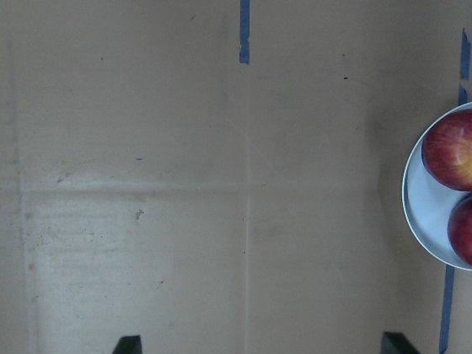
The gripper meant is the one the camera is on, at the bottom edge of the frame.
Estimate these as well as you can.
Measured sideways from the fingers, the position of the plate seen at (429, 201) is 7.9 inches to the right.
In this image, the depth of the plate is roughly 16.7 inches.
